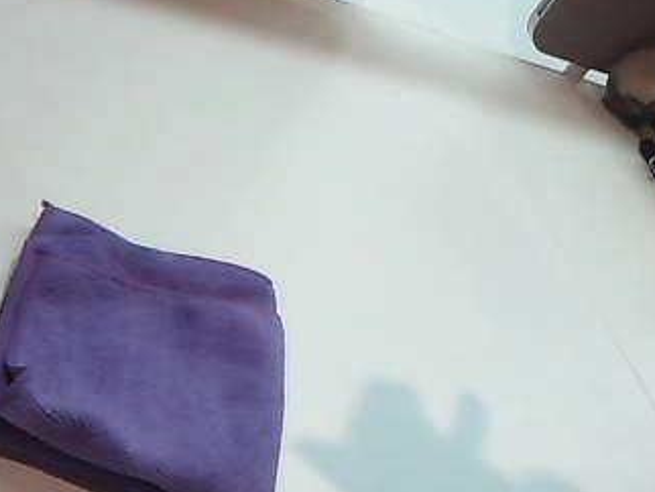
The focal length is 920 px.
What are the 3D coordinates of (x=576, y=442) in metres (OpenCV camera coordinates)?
(0.168, 0.133, 0.619)

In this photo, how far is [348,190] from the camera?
0.699 metres

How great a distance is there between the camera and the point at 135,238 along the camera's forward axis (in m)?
0.551

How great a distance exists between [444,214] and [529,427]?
0.202m

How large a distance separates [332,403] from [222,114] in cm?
25.5

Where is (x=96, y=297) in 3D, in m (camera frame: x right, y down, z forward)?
(-0.121, 0.027, 0.484)

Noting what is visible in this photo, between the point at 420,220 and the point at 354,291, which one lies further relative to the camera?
the point at 420,220

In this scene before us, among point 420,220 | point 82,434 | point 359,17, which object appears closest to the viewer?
point 82,434

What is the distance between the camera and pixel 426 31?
976 millimetres

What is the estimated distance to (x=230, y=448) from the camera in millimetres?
447

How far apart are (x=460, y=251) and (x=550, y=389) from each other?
13.0 centimetres

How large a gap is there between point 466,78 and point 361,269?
0.379m

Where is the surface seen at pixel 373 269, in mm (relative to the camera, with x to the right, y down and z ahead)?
(32, 16, 643)

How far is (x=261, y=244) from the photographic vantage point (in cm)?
60.4

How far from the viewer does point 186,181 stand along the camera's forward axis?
61.0 centimetres

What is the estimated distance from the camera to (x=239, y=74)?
73.6 cm

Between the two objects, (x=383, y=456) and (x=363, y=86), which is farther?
(x=363, y=86)

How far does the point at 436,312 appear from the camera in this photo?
64.3 centimetres

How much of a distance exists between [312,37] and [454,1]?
0.980 feet

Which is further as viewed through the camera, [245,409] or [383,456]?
[383,456]

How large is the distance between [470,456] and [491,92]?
49.1 centimetres

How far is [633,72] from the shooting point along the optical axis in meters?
1.052

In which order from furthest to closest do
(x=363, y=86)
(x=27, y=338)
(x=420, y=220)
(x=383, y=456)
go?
1. (x=363, y=86)
2. (x=420, y=220)
3. (x=383, y=456)
4. (x=27, y=338)
